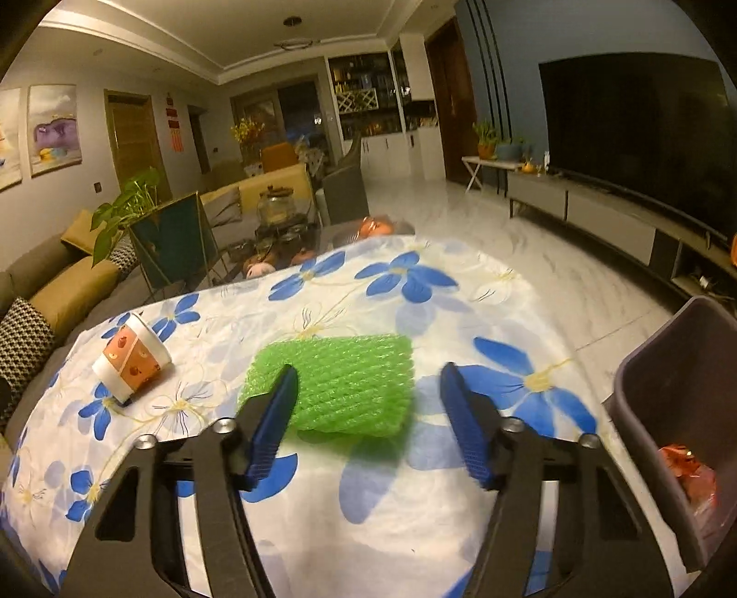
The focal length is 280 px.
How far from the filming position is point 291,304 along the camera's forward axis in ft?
0.981

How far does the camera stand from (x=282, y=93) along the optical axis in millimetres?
3757

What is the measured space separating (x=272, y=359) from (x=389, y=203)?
3.078 m

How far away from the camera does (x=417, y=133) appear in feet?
12.405

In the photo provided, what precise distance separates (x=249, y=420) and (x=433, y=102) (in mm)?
4761

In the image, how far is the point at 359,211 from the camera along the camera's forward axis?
2.056m

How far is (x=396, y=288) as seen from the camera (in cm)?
25.4

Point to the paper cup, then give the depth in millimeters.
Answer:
(131, 364), 206 millimeters

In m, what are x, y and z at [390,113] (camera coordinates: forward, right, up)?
(4.051, 0.387, 3.195)

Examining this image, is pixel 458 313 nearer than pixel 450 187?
Yes

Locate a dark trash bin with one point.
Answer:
(654, 396)

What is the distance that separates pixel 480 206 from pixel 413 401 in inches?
104.68

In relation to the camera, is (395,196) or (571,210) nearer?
(571,210)

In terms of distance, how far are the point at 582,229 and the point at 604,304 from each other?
1.820 ft

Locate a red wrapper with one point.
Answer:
(689, 479)

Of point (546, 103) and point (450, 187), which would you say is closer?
point (546, 103)

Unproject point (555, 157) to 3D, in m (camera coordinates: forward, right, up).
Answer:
(1.524, 1.350, 1.049)

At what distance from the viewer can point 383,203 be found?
3.091 metres

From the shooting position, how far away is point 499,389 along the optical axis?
148mm

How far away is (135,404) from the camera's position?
0.205 m

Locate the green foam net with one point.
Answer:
(341, 382)
